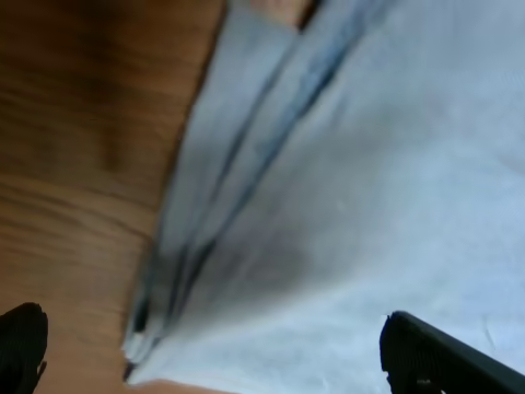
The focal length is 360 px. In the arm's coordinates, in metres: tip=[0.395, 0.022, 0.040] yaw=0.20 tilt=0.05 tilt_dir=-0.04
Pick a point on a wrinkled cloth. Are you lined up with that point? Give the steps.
Wrinkled cloth: at (364, 200)
Where the gripper would land: (208, 229)
Error right in the image ≈ 0.060 m
Error up in the image ≈ 0.012 m
Image right, in the arm's axes = (cos(yaw), sin(yaw)) = (cos(0.20), sin(0.20)) = (0.980, 0.199)
Image up, in the arm's axes = (-sin(yaw), cos(yaw)) = (-0.199, 0.980)
Move = error right * image right + error up * image up = 0.060 * (0.980, 0.199) + 0.012 * (-0.199, 0.980) = (0.056, 0.024) m
Goal = tip + move = (0.395, 0.022) + (0.056, 0.024) = (0.451, 0.046) m
Distance to move = sqrt(0.056^2 + 0.024^2) = 0.061 m
Lined up (within 0.02 m)? 0.061 >= 0.02, so no
